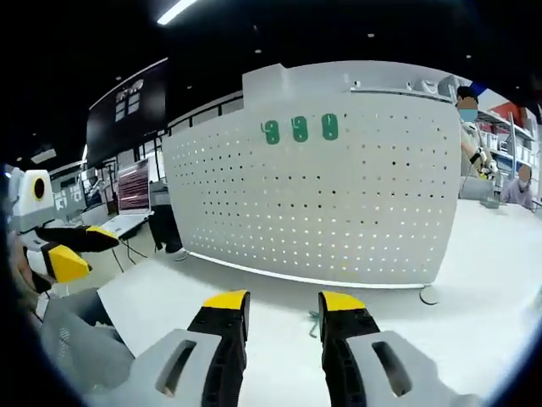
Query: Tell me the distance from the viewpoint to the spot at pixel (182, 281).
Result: Somewhere near 15.1 in.
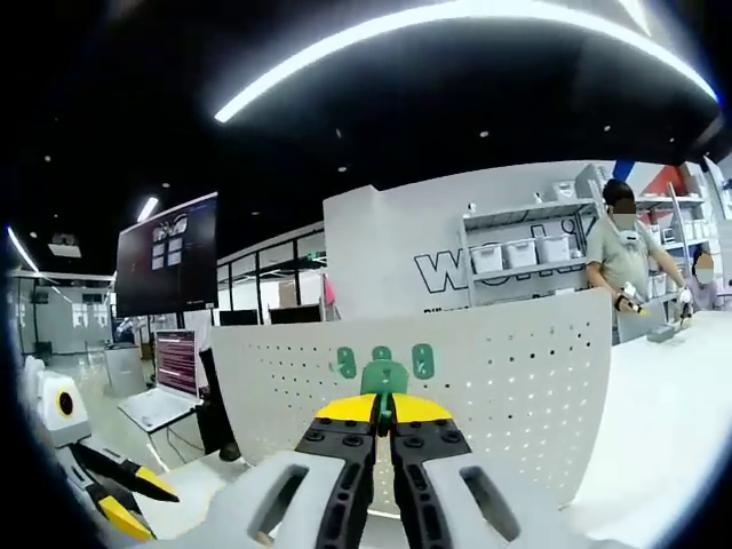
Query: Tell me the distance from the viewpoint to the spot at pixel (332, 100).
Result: Somewhere near 62.5 in.
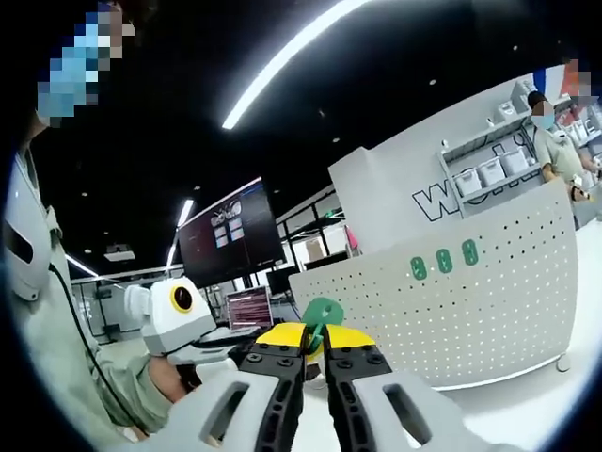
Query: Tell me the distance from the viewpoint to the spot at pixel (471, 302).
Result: Somewhere near 10.0 in.
